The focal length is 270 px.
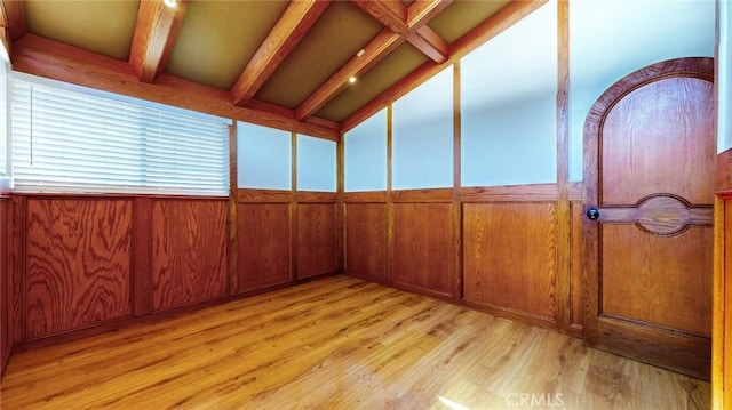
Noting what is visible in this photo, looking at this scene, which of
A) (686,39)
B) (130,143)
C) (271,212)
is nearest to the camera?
(686,39)

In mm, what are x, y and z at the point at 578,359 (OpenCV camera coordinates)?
(1388, 1010, 1790)

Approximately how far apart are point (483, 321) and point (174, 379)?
2.26m

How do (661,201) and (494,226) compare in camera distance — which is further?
(494,226)

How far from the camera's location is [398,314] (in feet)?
8.25

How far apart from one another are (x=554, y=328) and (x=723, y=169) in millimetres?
1580

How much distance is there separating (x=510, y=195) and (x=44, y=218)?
142 inches

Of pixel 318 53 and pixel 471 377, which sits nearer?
pixel 471 377

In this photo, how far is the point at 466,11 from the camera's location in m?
2.39

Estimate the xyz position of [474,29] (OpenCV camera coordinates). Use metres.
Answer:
(1.03, -1.68, 2.62)

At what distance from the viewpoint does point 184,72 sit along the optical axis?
247 centimetres

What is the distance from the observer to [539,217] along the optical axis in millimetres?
2264

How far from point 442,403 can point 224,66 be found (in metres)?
3.06

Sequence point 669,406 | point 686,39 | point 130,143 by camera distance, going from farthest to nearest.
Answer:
point 130,143 > point 686,39 > point 669,406

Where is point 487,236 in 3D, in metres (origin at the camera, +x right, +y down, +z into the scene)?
(1.14, 0.30, 2.56)

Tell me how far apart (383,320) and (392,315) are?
5.2 inches

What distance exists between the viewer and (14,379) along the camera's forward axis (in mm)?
1559

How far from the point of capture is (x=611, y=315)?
189 centimetres

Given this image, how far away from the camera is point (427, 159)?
3.01m

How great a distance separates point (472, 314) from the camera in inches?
99.2

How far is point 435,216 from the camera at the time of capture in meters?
2.96

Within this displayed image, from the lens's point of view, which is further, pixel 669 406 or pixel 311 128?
pixel 311 128

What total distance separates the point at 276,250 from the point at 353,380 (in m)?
2.05
